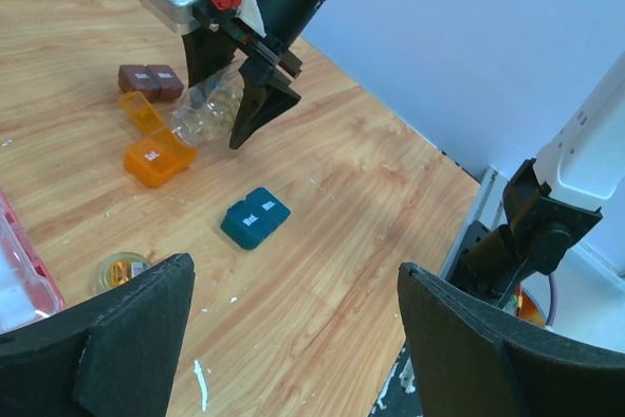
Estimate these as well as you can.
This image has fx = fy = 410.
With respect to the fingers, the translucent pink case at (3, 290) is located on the left.
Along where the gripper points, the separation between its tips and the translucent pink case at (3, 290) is 40 millimeters.
